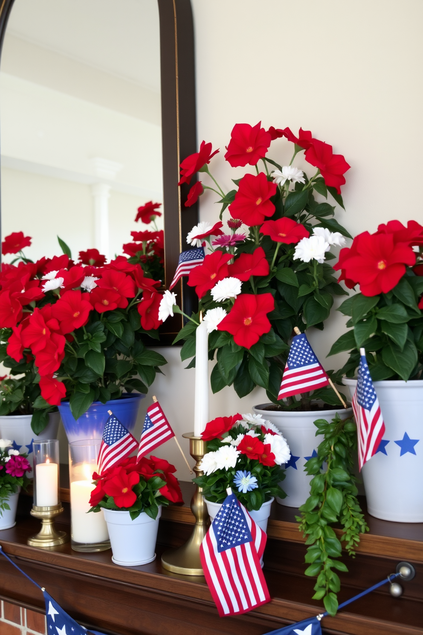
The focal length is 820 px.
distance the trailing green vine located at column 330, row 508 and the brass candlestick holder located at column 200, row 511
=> Approximately 0.24 m.
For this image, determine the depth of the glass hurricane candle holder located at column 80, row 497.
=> Approximately 1.37 m.
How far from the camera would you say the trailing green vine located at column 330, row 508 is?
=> Approximately 1.13 m.
